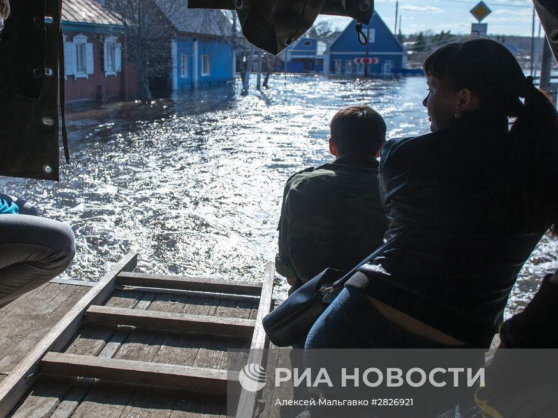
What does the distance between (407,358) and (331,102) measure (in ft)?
87.9

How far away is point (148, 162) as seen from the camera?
40.4 ft

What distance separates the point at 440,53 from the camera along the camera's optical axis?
2.30 m

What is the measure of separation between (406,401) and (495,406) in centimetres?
108

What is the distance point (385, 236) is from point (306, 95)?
30.7 metres

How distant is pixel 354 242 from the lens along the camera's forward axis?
3017 millimetres

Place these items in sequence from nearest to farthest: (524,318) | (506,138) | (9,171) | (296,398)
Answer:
(524,318), (506,138), (296,398), (9,171)

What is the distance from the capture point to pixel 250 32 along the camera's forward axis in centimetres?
388

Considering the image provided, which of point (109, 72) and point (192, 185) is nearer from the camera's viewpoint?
point (192, 185)

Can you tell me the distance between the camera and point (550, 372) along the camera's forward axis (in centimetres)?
155

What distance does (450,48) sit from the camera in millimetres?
2270

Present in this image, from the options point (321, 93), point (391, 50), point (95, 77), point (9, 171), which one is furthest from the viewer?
point (391, 50)

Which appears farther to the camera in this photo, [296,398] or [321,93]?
[321,93]

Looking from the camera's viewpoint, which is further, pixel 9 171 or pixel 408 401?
pixel 9 171

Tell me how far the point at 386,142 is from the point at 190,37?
99.9ft

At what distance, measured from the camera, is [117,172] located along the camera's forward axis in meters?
11.2

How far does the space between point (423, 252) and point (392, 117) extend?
67.4 feet

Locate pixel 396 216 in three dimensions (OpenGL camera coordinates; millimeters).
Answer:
(435, -26, -2269)

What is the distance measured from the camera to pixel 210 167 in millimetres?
12022

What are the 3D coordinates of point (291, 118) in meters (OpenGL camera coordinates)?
(0.42, 3.26, -21.46)

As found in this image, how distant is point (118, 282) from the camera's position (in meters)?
4.59

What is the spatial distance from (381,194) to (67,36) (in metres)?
22.3

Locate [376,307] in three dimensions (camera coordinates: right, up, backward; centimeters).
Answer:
(35, -36, -223)
